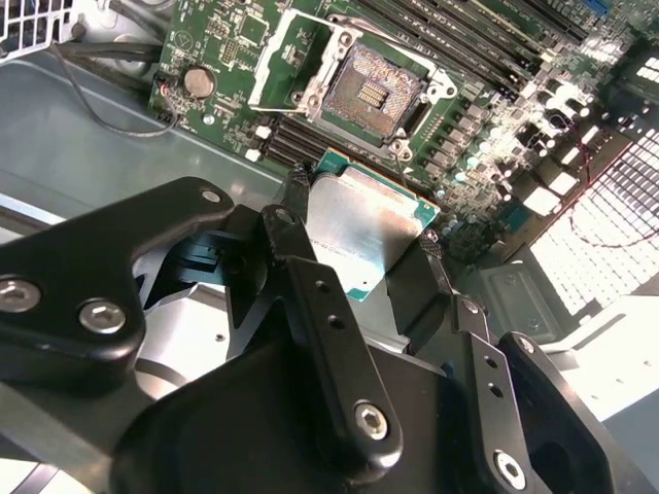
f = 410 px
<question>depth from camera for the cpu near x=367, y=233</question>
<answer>15.4 centimetres</answer>
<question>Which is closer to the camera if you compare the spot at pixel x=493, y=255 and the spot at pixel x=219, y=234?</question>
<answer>the spot at pixel x=219, y=234</answer>
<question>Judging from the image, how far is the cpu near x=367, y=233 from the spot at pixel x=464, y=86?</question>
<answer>18.9 centimetres</answer>
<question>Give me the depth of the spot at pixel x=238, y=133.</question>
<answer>31.3 centimetres</answer>
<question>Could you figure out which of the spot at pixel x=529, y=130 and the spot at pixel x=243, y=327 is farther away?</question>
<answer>the spot at pixel x=529, y=130</answer>
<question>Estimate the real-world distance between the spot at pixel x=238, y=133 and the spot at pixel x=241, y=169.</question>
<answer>2.8 centimetres</answer>
